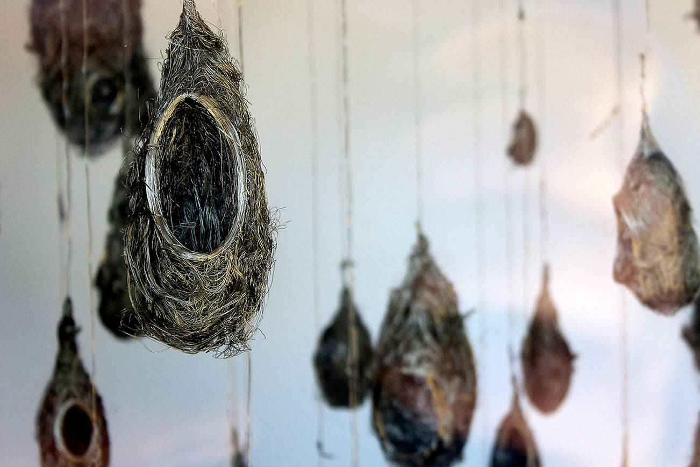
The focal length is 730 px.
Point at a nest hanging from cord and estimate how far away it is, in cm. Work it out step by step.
Location: (115, 267)
Edges: (115, 335), (128, 156)
Apparent size = sqrt((128 - 115)^2 + (335 - 156)^2) = 179 px
True size: about 17.3 cm
Depth = focal length * true size / apparent size = 730 * 17.3 / 179 = 70.6 cm
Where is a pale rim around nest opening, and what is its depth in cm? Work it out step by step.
Location: (155, 174)
Edges: (194, 92), (194, 259)
Apparent size = 259 - 92 = 167 px
True size: about 13.9 cm
Depth = focal length * true size / apparent size = 730 * 13.9 / 167 = 60.8 cm
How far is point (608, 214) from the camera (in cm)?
77.7
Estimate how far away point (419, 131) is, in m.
0.76
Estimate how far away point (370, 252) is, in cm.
75.8
